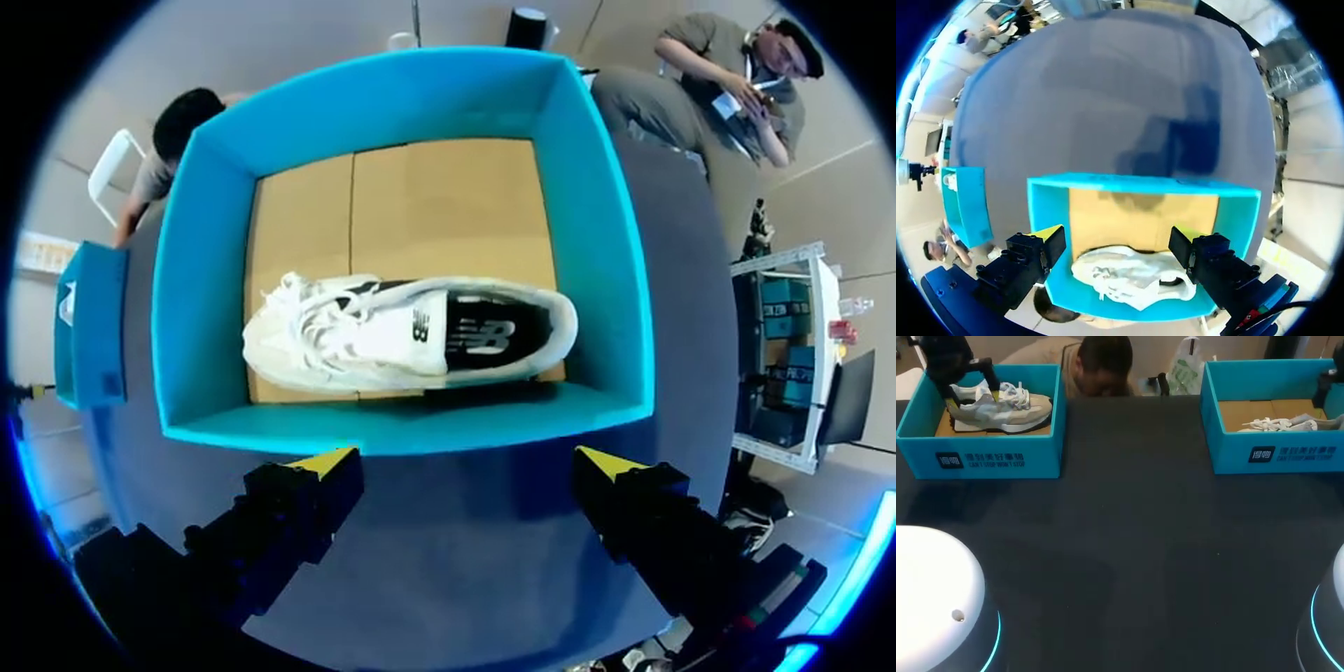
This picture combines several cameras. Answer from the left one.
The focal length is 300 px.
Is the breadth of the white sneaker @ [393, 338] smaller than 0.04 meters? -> no
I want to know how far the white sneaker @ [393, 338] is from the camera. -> 18.7 centimeters
